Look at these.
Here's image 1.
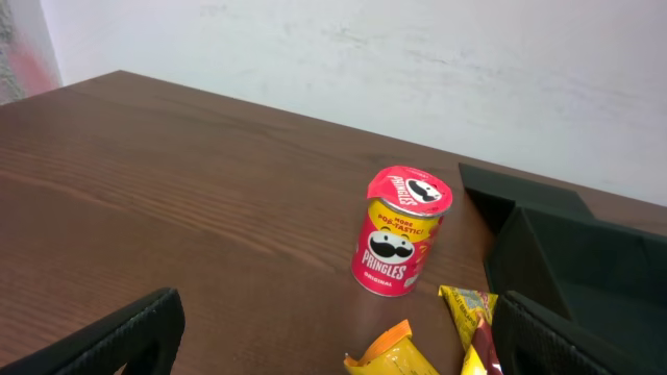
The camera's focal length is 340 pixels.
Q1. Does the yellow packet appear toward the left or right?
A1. right

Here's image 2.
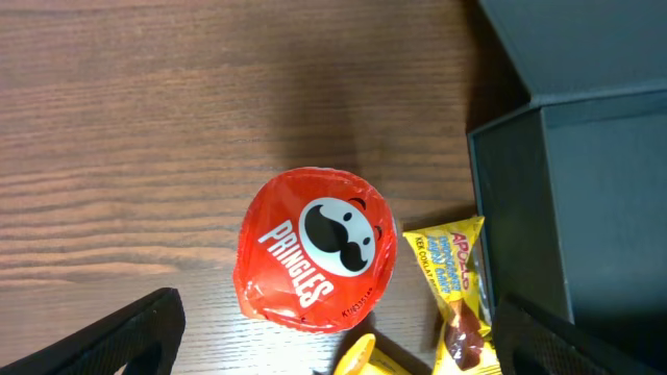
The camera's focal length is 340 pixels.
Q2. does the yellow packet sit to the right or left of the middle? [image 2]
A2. right

